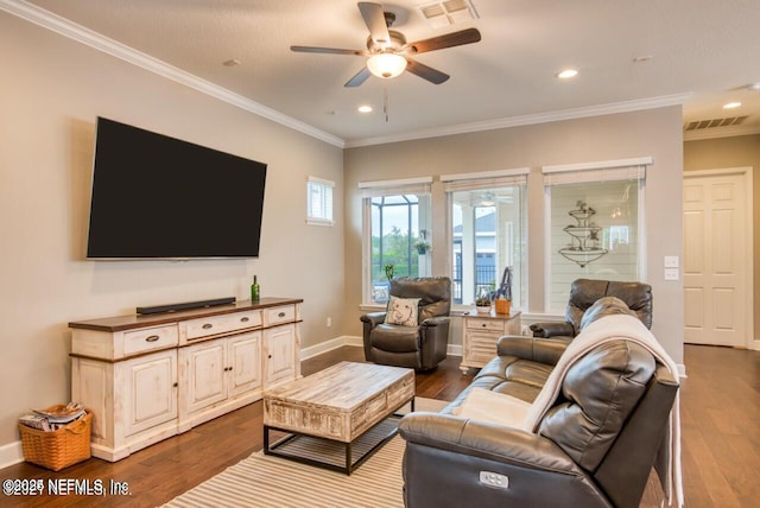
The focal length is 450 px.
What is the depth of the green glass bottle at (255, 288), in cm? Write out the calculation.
Endpoints: (255, 275), (255, 302)
Physical size ≈ 26.8 cm
Size in pixels = 302 − 275 = 27 px
Distance = focal length × physical size / size in pixels = 450 × 26.8 / 27 = 446.7 cm
